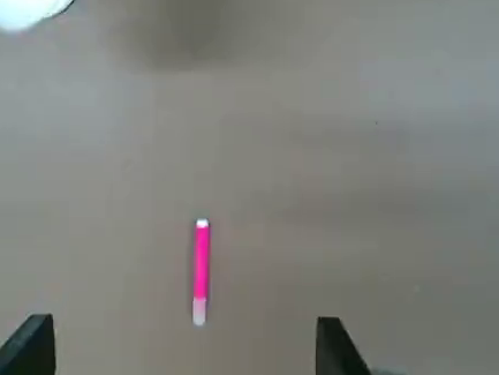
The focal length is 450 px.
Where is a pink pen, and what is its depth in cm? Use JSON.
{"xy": [202, 269], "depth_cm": 54.9}
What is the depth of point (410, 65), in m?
0.523
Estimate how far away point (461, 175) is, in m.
0.542
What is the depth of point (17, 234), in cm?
54.8
